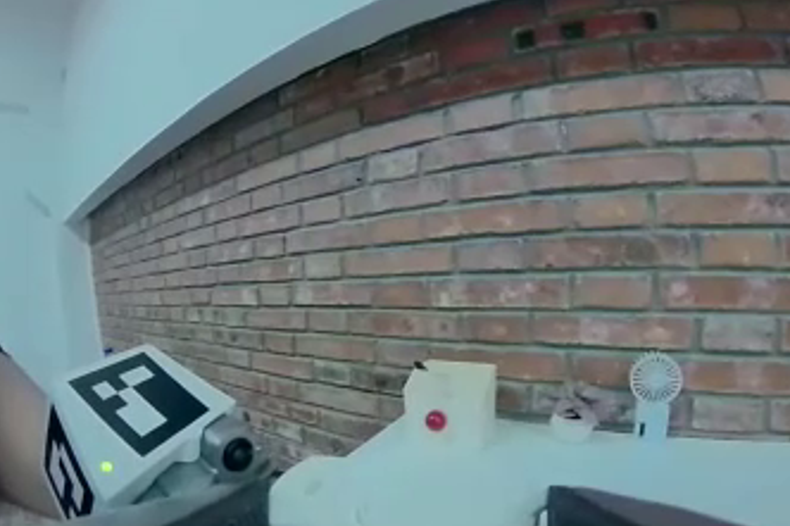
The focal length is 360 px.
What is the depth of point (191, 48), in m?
0.690
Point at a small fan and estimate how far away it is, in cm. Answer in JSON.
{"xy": [655, 382], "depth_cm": 42.4}
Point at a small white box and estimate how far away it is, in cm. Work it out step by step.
Position in the image: (450, 393)
Endpoints: (405, 401), (493, 407)
Apparent span = √((493 - 405)² + (407 - 401)²) = 88 px
Real span ≈ 12.6 cm
Depth = focal length × real span / apparent span = 360 × 12.6 / 88 = 51.5 cm
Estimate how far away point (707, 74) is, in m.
0.360
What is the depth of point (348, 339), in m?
0.727
